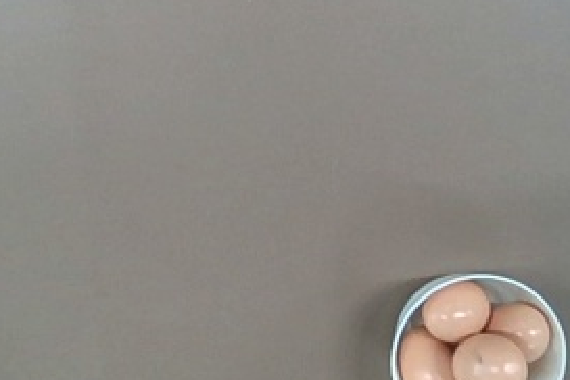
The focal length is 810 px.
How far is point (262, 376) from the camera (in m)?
0.59
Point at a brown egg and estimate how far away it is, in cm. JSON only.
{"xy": [520, 322], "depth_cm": 54.2}
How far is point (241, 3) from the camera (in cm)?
56.0
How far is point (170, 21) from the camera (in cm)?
56.0
